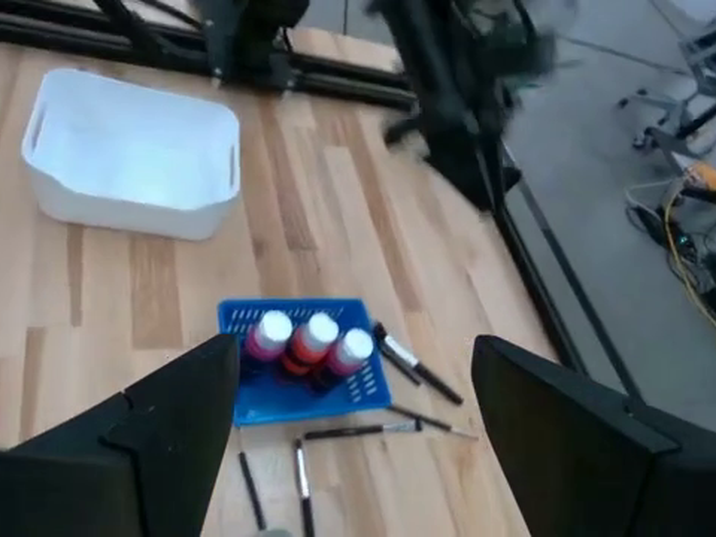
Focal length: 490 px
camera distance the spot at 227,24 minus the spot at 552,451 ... 2.0 feet.
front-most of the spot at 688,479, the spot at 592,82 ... The spot at 688,479.
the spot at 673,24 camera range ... 16.1 feet.
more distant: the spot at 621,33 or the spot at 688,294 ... The spot at 621,33.
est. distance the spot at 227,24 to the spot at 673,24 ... 18.5 feet.
